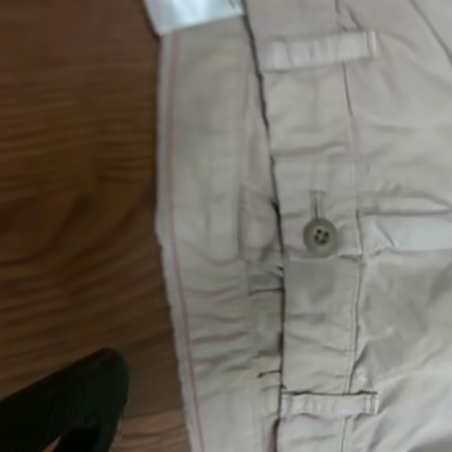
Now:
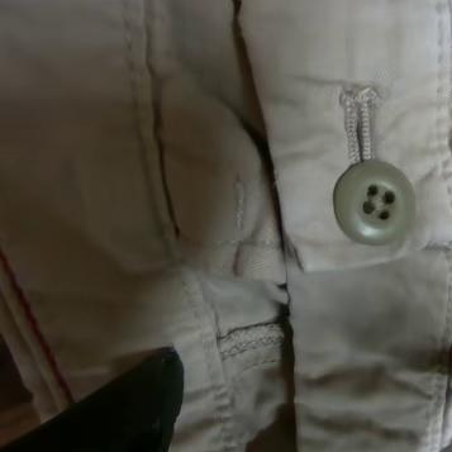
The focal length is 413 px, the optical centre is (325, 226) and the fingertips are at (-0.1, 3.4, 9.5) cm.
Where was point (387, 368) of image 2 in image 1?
[326, 314]
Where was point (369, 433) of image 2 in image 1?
[317, 345]
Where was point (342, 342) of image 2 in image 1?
[306, 298]
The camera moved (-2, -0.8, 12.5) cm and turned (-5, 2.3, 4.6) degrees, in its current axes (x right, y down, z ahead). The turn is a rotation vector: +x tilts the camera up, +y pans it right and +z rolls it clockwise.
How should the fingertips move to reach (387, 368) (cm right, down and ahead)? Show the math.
Same point in image 1: (326, 314)
Lens distortion: small
Corrected for the turn = (326, 314) rotated by (5, -2.3, -4.6) degrees = (315, 277)
Parallax in y = 277 - 368 = -91 px
Pixels from centre = 277 - 226 = 51 px
Depth = (focal length × move down - pixels from centre × move ahead) / parallax = (413 × (-0.8) - 51 × 12.5) / (-91) = (-330.4 - 637.5) / (-91) = -967.9 / (-91) = 10.6 cm
Right of the camera = (x - centre x) × depth / focal length = (387 - 325) × 10.6 / 413 = 1.6 cm
Down from the camera = (y - centre y) × depth / focal length = (368 - 226) × 10.6 / 413 = 3.6 cm
From the fingertips = (right, down, depth) - fingertips = (1.6, 3.6, 10.6) - (-0.1, 3.4, 9.5) = (1.7, 0.2, 1.1) cm
If I closed now, would that point be between the fingertips? maybe
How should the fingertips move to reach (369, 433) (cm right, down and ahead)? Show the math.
Same point in image 1: (317, 345)
Lens distortion: small
Corrected for the turn = (317, 345) rotated by (5, -2.3, -4.6) degrees = (309, 308)
Parallax in y = 308 - 433 = -125 px
Pixels from centre = 308 - 226 = 82 px
Depth = (focal length × move down - pixels from centre × move ahead) / parallax = (413 × (-0.8) - 82 × 12.5) / (-125) = (-330.4 - 1025) / (-125) = -1355.4 / (-125) = 10.8 cm
Right of the camera = (x - centre x) × depth / focal length = (369 - 325) × 10.8 / 413 = 1.2 cm
Down from the camera = (y - centre y) × depth / focal length = (433 - 226) × 10.8 / 413 = 5.4 cm
From the fingertips = (right, down, depth) - fingertips = (1.2, 5.4, 10.8) - (-0.1, 3.4, 9.5) = (1.3, 2.0, 1.3) cm
If I closed now, would that point be between the fingertips? no
